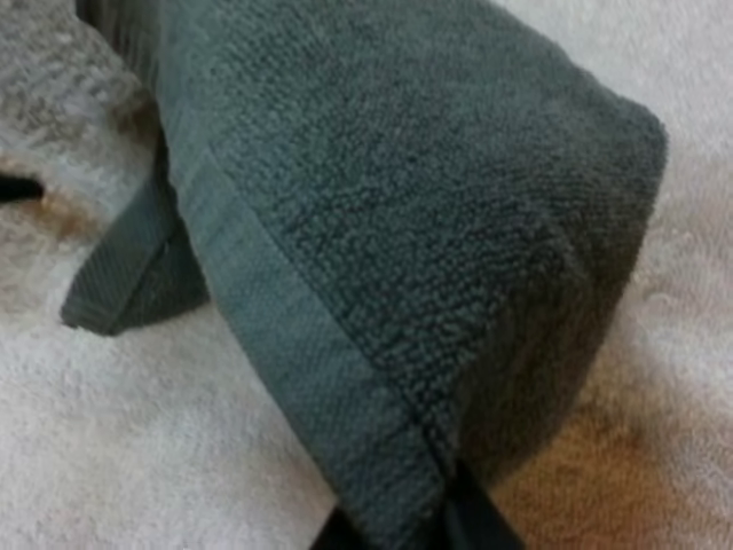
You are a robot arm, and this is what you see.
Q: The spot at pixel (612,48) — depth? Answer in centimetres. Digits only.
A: 25.3
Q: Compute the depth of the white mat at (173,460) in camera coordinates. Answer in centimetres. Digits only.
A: 25.4
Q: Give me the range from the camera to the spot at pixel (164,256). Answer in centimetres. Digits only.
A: 23.2
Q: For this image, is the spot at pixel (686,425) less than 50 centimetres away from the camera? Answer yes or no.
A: Yes.
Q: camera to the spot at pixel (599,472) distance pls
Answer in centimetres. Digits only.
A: 24.6
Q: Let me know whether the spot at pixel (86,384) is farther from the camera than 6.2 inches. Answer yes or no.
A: Yes.
